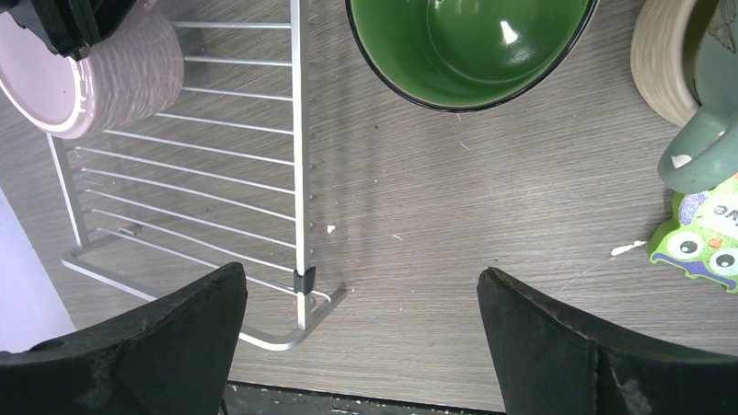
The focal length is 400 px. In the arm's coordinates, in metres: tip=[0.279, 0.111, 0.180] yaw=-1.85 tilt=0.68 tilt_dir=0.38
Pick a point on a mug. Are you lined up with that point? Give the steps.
Mug: at (716, 144)
Going straight down, the gripper lands at: (467, 178)
Offset right in the image ≈ 0.104 m
Offset up in the image ≈ 0.050 m
Image right, in the arm's axes = (cos(yaw), sin(yaw)) = (cos(-1.85), sin(-1.85)) = (-0.276, -0.961)
Image up, in the arm's axes = (-sin(yaw), cos(yaw)) = (0.961, -0.276)
Move = offset right · image right + offset up · image up = 0.104 · (-0.276, -0.961) + 0.050 · (0.961, -0.276) = (0.019, -0.114) m
New position = tip + move = (0.279, 0.111) + (0.019, -0.114) = (0.298, -0.003) m
Length of the move = √(0.019² + (-0.114)²) = 0.116 m
Lined up (within 0.02 m)? 0.116 ≥ 0.02, so no
